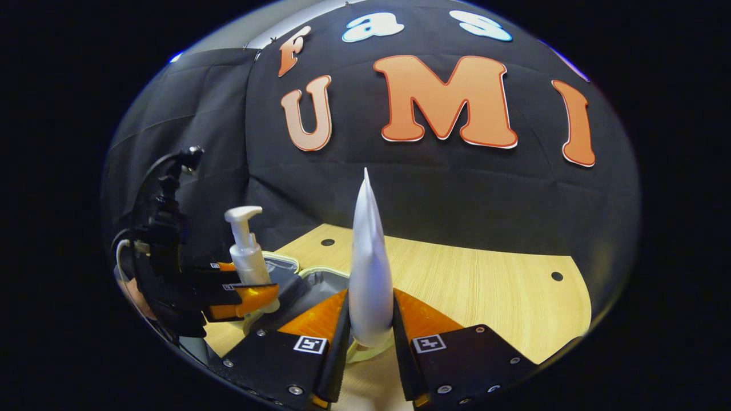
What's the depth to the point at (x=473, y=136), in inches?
About 14.3 in

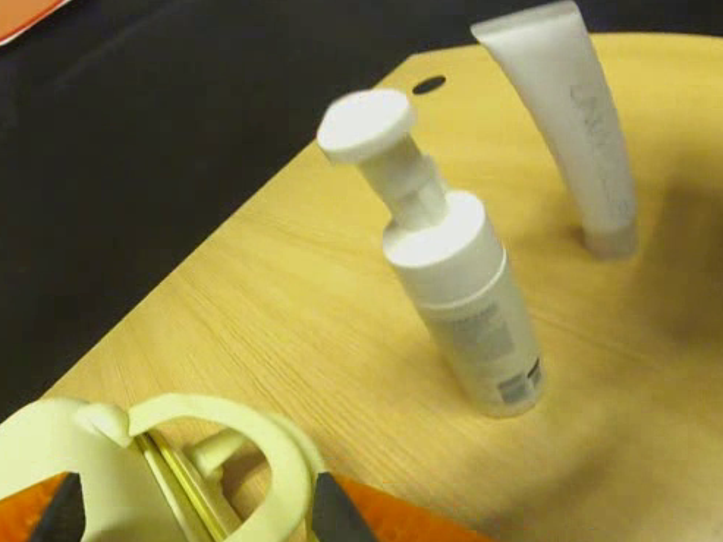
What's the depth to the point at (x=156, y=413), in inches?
About 8.5 in

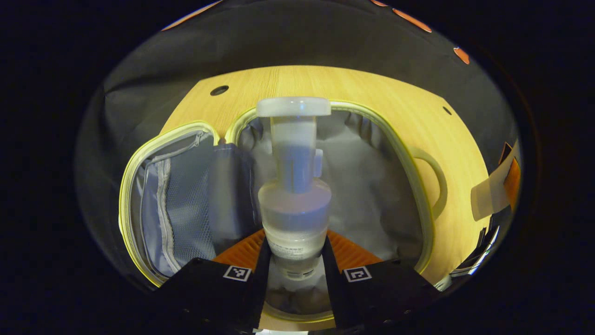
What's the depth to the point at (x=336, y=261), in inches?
About 3.3 in

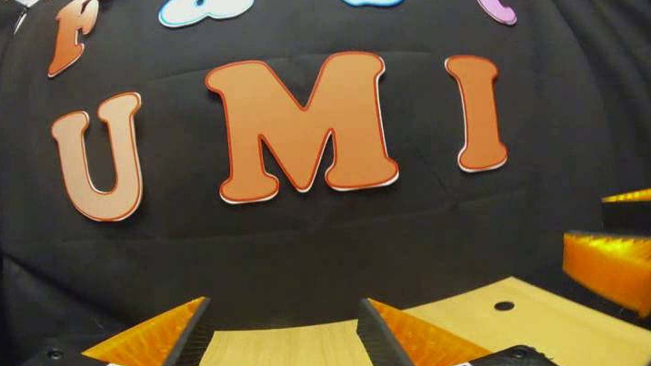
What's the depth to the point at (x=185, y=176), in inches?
About 20.9 in

